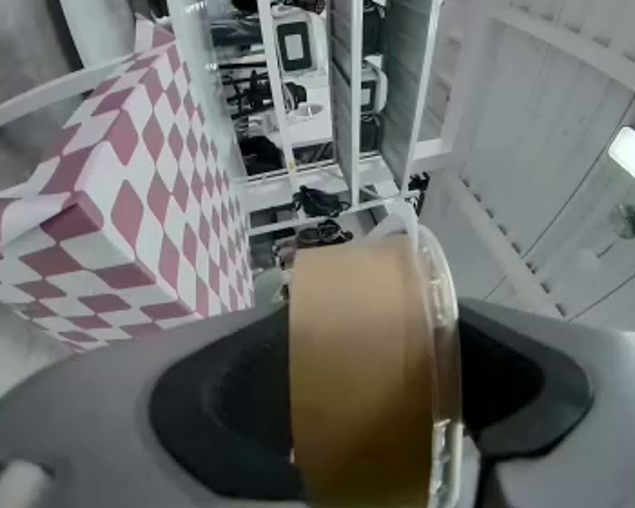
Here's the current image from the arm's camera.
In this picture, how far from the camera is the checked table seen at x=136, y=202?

~450mm

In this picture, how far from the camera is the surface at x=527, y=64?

~1495mm

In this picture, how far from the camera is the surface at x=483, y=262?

~3250mm

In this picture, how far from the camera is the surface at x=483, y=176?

~2696mm

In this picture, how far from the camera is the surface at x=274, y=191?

~2643mm

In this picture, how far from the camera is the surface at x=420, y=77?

~1397mm

